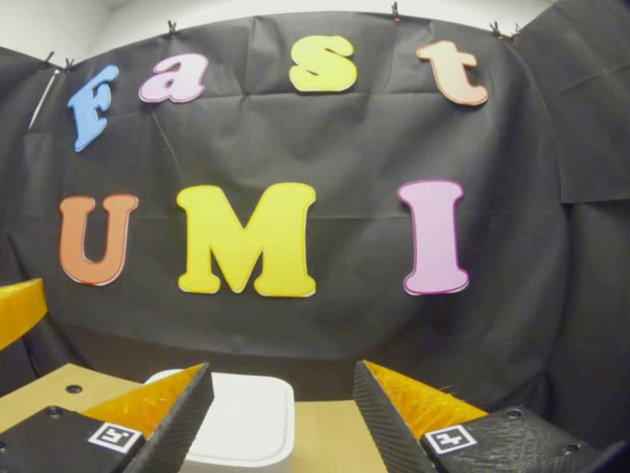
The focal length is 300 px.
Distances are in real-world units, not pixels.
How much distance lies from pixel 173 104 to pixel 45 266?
732mm

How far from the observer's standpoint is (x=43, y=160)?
684mm

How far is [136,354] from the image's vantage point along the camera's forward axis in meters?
0.657

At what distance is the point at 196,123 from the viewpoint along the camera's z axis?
28.03 inches

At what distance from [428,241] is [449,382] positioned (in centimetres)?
46.3

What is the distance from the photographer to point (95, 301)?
2.155 ft

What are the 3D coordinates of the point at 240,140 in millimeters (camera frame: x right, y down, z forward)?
(-189, -283, 710)

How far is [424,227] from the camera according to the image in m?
0.656

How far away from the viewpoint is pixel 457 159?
65.9cm

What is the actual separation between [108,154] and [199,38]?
550 millimetres

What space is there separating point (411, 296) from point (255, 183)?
48.6cm

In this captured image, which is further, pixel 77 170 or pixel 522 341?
pixel 77 170

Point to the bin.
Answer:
[239,442]

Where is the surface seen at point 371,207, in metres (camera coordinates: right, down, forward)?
(0.134, -0.078, 0.688)

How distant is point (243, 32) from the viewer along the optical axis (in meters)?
0.724

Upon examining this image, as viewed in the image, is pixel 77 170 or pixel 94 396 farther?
pixel 77 170

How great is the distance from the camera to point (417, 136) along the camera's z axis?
0.681 metres
